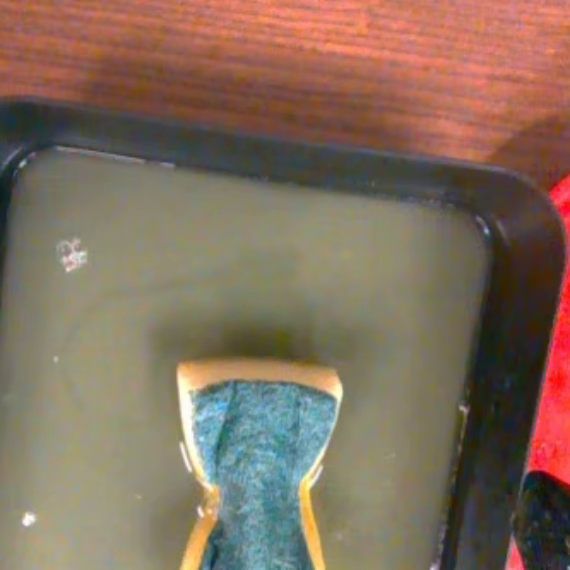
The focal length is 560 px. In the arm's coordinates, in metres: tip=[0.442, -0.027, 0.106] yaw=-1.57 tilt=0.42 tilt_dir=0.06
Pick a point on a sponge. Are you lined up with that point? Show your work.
Sponge: at (257, 403)
Spot straight below the gripper: (249, 407)
Offset right in the image ≈ 0.002 m
Offset up in the image ≈ 0.001 m
Image right, in the arm's axes = (cos(yaw), sin(yaw)) = (cos(-1.57), sin(-1.57)) = (0.001, -1.000)
Image up, in the arm's axes = (-sin(yaw), cos(yaw)) = (1.000, 0.001)
Move = offset right × image right + offset up × image up = 0.002 × (0.001, -1.000) + 0.001 × (1.000, 0.001) = (0.001, -0.002) m
Goal = tip + move = (0.442, -0.027) + (0.001, -0.002) = (0.443, -0.029) m
Length of the move = √(0.001² + (-0.002)²) = 0.002 m
Lined up (within 0.02 m)? 0.002 < 0.02, so yes
